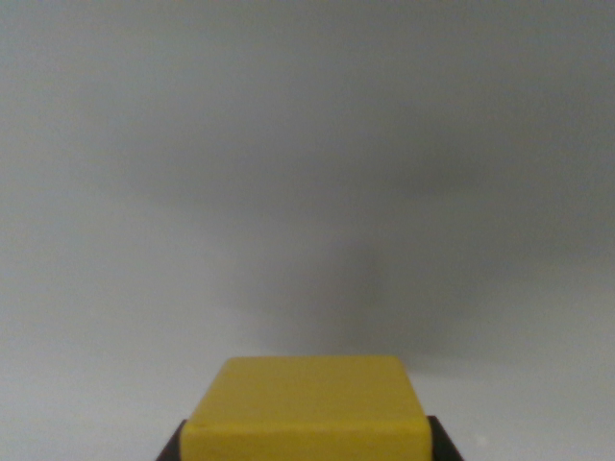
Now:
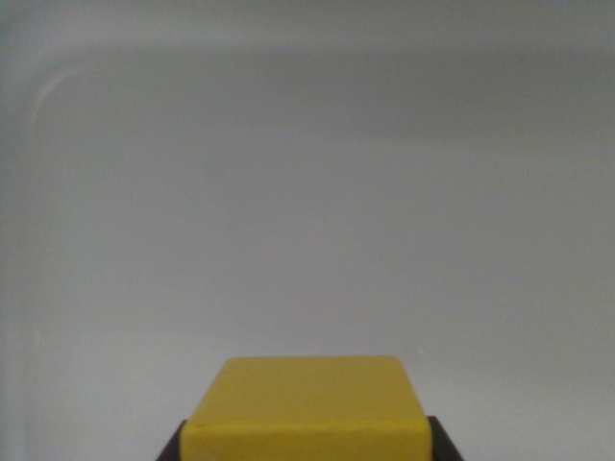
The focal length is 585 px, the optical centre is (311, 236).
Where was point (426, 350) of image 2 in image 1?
[492, 435]
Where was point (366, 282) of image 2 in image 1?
[381, 310]
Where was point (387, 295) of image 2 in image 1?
[421, 333]
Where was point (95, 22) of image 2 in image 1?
out of view
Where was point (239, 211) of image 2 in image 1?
[145, 178]
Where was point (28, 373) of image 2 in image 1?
out of view
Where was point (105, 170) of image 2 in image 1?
out of view
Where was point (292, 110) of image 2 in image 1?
out of view
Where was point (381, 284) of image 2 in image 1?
[408, 314]
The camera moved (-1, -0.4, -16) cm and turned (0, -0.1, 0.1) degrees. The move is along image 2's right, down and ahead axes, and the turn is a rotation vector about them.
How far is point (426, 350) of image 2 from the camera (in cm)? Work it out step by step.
Same point in image 1: (492, 435)
Lens distortion: small
Corrected for the turn = (492, 435) rotated by (0, 0.1, -0.1) degrees = (493, 435)
Parallax in y = 435 - 350 = 85 px
Pixels from centre = 435 - 236 = 199 px
Depth = (focal length * move down - pixels from centre * move ahead) / parallax = (585 * (-0.4) - 199 * (-16)) / 85 = (-234 - (-3184)) / 85 = 2950 / 85 = 34.7 cm
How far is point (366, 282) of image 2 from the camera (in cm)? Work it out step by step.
Same point in image 1: (381, 310)
Lens distortion: small
Corrected for the turn = (381, 310) rotated by (0, 0.1, -0.1) degrees = (382, 310)
Parallax in y = 310 - 282 = 28 px
Pixels from centre = 310 - 236 = 74 px
Depth = (focal length * move down - pixels from centre * move ahead) / parallax = (585 * (-0.4) - 74 * (-16)) / 28 = (-234 - (-1184)) / 28 = 950 / 28 = 33.9 cm
